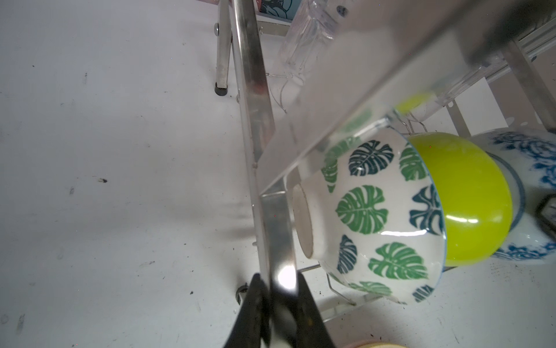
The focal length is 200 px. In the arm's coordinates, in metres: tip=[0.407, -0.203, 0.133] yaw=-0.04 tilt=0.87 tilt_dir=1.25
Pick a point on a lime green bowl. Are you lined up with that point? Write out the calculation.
Lime green bowl: at (468, 177)
Where the gripper would land, going straight down: (238, 264)
Gap right in the picture ≈ 0.127 m
Gap up in the picture ≈ 0.055 m
Picture right, in the arm's axes = (cos(yaw), sin(yaw)) = (cos(-0.04), sin(-0.04)) = (0.999, -0.040)
Picture up, in the arm's axes = (-sin(yaw), cos(yaw)) = (0.040, 0.999)
Move = gap right × picture right + gap up × picture up = 0.127 × (0.999, -0.040) + 0.055 × (0.040, 0.999) = (0.129, 0.050) m
Target = tip + move = (0.407, -0.203) + (0.129, 0.050) = (0.536, -0.153) m
Distance to move = √(0.129² + 0.050²) = 0.138 m
Lined up (within 0.02 m)? 0.138 ≥ 0.02, so no
